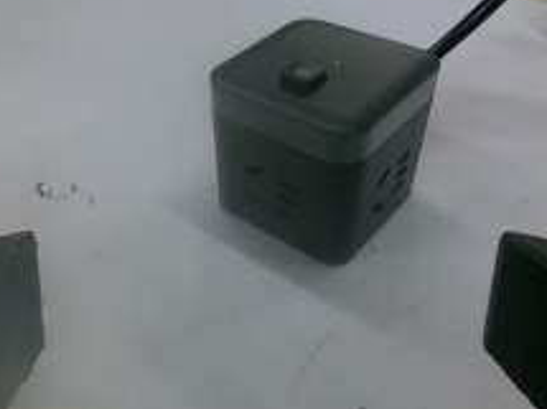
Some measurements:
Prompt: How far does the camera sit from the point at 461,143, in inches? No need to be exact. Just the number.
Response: 10

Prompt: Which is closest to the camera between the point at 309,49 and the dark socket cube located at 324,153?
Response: dark socket cube located at 324,153

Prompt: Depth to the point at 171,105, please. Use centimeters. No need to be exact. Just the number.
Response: 27

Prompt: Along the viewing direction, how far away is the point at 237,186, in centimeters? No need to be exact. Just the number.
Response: 20

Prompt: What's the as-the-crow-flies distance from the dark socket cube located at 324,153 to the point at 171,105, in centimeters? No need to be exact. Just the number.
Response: 13

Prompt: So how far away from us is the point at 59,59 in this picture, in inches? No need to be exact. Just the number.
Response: 12

